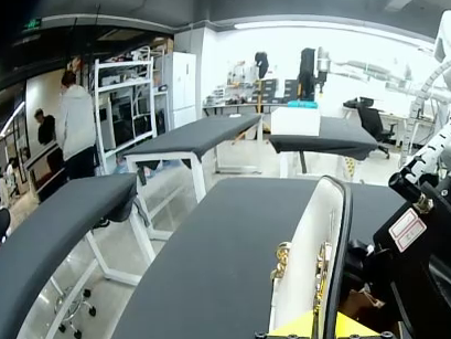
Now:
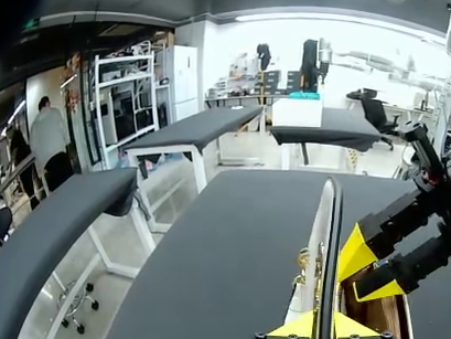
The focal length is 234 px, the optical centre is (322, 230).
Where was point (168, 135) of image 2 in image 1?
[166, 142]
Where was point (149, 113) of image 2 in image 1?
[147, 119]
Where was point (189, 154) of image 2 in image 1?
[187, 161]
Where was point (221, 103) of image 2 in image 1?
[218, 111]
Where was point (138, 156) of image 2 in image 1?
[137, 162]
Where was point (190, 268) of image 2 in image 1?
[191, 274]
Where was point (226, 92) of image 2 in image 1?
[224, 100]
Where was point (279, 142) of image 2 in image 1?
[277, 151]
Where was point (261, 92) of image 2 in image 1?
[259, 100]
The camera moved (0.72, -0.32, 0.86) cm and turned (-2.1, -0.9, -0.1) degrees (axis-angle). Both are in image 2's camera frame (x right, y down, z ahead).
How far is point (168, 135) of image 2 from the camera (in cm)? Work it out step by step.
Same point in image 1: (166, 142)
Lens distortion: too large to triangulate
Depth by eye ≈ 129.1 cm
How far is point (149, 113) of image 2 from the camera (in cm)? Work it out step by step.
Same point in image 1: (147, 119)
Lens distortion: too large to triangulate
Depth by eye ≈ 260.6 cm
